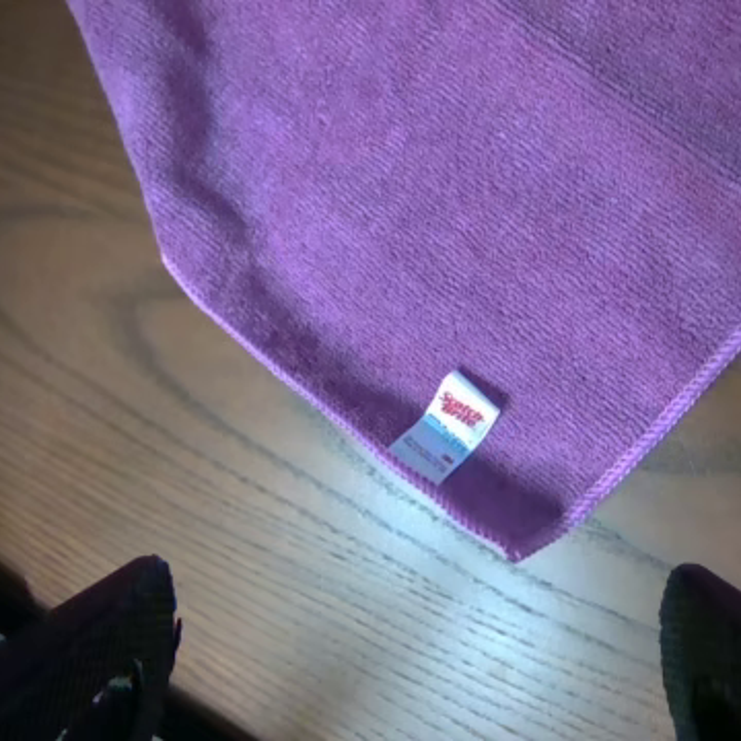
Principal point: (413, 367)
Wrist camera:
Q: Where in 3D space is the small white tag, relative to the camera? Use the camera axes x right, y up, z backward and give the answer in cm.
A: [0.9, -2.5, -22.2]
